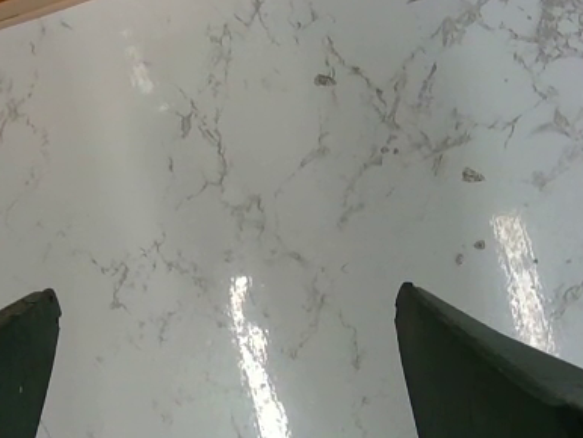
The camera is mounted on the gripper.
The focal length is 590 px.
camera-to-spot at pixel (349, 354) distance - 0.298 m
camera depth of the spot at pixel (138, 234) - 0.299 m
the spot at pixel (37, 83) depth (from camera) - 0.299 m
